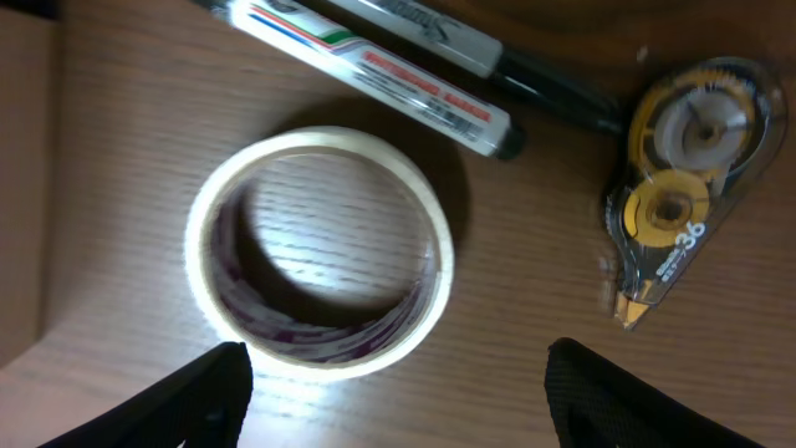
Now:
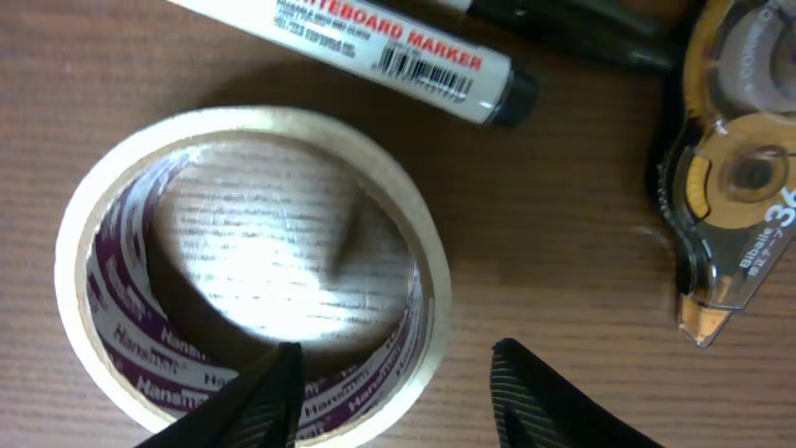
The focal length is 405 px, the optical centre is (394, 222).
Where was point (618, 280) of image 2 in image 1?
[573, 276]
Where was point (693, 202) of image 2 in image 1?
[627, 225]
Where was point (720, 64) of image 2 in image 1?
[654, 132]
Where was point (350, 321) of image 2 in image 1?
[374, 286]
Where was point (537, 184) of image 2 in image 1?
[521, 201]
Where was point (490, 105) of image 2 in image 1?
[495, 145]
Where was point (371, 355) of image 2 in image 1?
[387, 312]
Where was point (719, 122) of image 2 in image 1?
[646, 172]
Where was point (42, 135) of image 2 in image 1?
[173, 129]
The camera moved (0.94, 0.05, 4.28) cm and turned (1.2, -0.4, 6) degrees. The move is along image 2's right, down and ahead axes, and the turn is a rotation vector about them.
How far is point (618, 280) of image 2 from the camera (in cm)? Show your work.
Same point in image 1: (573, 276)
Lens distortion: small
With the camera's turn undone = (573, 276) rotated by (-1.2, 0.4, -6) degrees = (582, 266)
Shift in x = 582 - 618 = -36 px
Pixels from centre = 582 - 394 = 188 px
Depth = (focal length * move right - pixels from centre * move ahead) / shift = (405 * 0.94 - 188 * 4.28) / (-36) = (380.7 - 804.64) / (-36) = -423.94 / (-36) = 11.8 cm
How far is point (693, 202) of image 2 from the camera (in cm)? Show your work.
Same point in image 1: (627, 225)
Lens distortion: small
With the camera's turn undone = (627, 225) rotated by (-1.2, 0.4, -6) degrees = (630, 209)
Shift in x = 630 - 693 = -63 px
Pixels from centre = 630 - 394 = 236 px
Depth = (focal length * move right - pixels from centre * move ahead) / shift = (405 * 0.94 - 236 * 4.28) / (-63) = (380.7 - 1010.08) / (-63) = -629.38 / (-63) = 10.0 cm
